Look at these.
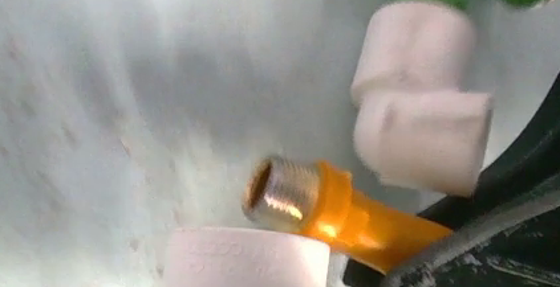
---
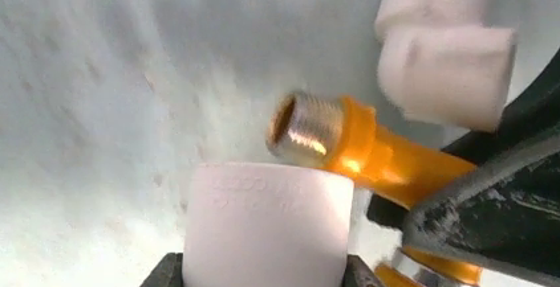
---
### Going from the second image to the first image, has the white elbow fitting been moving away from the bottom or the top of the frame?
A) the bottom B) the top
B

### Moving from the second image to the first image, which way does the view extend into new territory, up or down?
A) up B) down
A

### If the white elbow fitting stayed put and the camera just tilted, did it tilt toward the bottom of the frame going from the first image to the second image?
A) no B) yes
B

